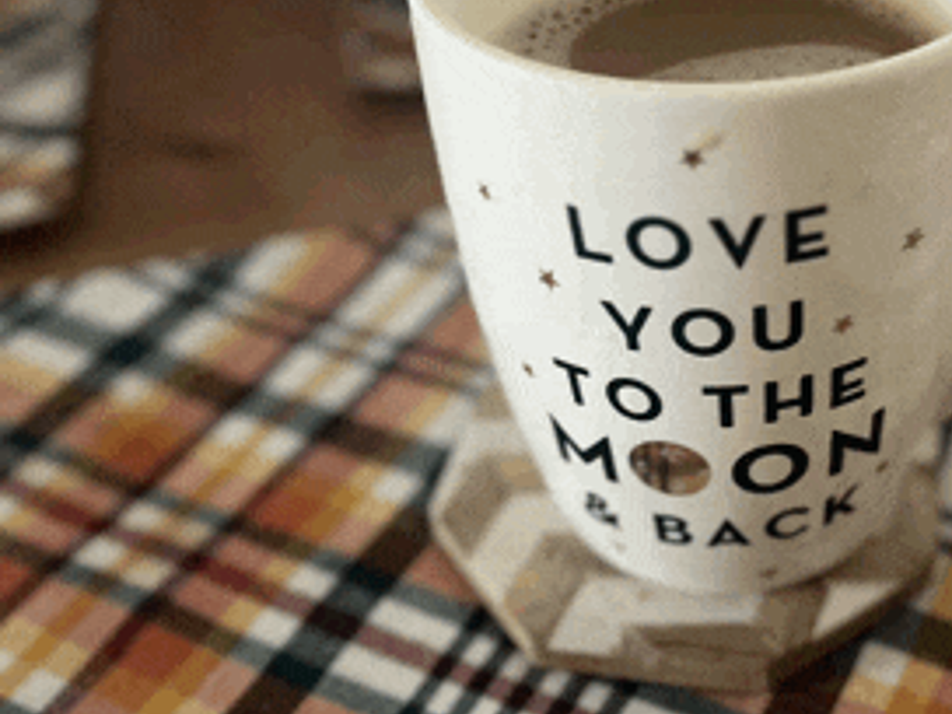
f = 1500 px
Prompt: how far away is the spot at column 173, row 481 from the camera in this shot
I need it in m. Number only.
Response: 0.306

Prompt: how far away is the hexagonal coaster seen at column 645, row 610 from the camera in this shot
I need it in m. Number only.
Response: 0.267

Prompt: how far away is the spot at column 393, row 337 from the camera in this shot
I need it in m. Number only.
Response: 0.337

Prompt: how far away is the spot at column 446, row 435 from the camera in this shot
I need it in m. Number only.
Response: 0.312

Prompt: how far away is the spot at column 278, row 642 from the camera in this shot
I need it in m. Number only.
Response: 0.273

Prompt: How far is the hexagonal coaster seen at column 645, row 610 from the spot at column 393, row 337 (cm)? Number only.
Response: 10.3

